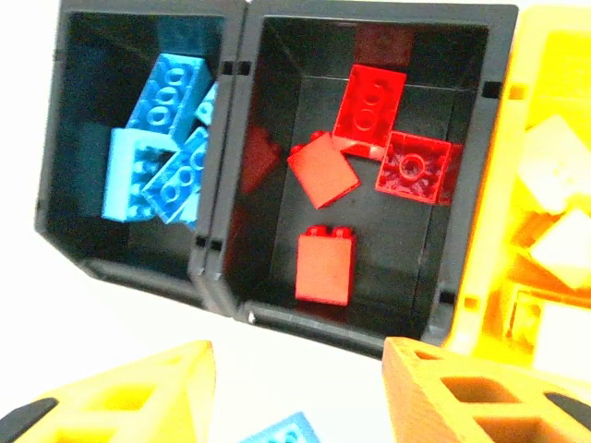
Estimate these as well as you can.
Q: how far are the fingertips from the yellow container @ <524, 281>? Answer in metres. 0.179 meters.
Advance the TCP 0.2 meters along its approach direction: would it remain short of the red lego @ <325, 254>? No.
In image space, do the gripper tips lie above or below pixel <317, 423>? Above.
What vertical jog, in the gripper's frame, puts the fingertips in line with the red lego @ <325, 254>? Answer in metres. Down 0.039 meters.
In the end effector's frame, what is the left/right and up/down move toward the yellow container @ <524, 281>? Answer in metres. Right 0.134 meters, down 0.052 meters.
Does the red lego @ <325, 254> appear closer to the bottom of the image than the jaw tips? No.
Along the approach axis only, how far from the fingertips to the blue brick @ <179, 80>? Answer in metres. 0.193 meters.
